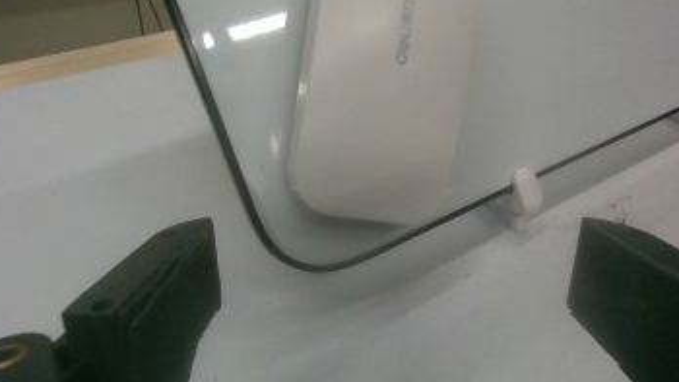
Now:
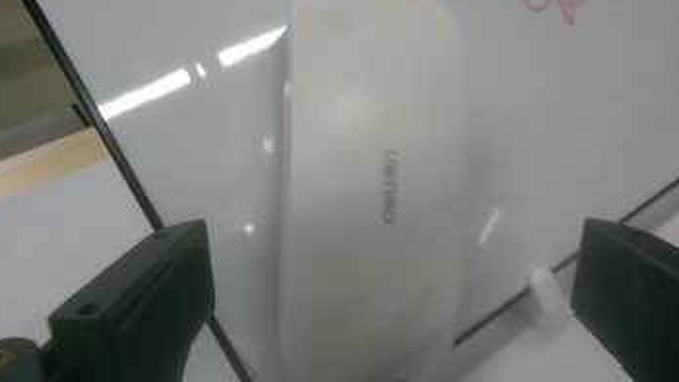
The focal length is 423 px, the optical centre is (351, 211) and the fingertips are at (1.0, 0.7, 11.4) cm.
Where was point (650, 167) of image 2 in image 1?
[629, 102]
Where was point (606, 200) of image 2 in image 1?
[586, 123]
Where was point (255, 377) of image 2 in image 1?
[261, 211]
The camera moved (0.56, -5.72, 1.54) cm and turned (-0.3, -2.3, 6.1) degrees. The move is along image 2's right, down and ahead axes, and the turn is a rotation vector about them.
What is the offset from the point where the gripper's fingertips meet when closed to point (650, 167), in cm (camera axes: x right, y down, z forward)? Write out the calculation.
Match in image 1: (629, 102)
Lens distortion: small
With the camera's turn undone = (629, 102) rotated by (0.3, 2.3, -6.1) degrees = (641, 66)
Disparity in y = 66 − 167 = -101 px
Pixels from centre = 66 − 211 = -145 px
Depth = (focal length × move down − pixels from centre × move ahead) ÷ disparity = (423 × (-5.72) − (-145) × 1.54) ÷ (-101) = (-2419.56 − (-223.3)) ÷ (-101) = -2196.26 ÷ (-101) = 21.7 cm
Right of the camera ≈ 15.5 cm
Down from the camera ≈ -2.3 cm
Offset = (right, down, depth) − fingertips = (15.5, -2.3, 21.7) − (1.0, 0.7, 11.4) = (14.5, -3.0, 10.3) cm
Between the fingers? no
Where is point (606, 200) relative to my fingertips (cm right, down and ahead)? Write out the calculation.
Match in image 1: (586, 123)
Lens distortion: small
With the camera's turn undone = (586, 123) rotated by (0.3, 2.3, -6.1) degrees = (598, 93)
Disparity in y = 93 − 200 = -107 px
Pixels from centre = 93 − 211 = -118 px
Depth = (focal length × move down − pixels from centre × move ahead) ÷ disparity = (423 × (-5.72) − (-118) × 1.54) ÷ (-107) = (-2419.56 − (-181.72)) ÷ (-107) = -2237.84 ÷ (-107) = 20.9 cm
Right of the camera = (x − centre x) × depth ÷ focal length = (606 − 351) × 20.9 ÷ 423 = 12.6 cm
Down from the camera = (y − centre y) × depth ÷ focal length = (200 − 211) × 20.9 ÷ 423 = -0.5 cm
Offset = (right, down, depth) − fingertips = (12.6, -0.5, 20.9) − (1.0, 0.7, 11.4) = (11.6, -1.2, 9.5) cm
Between the fingers? no
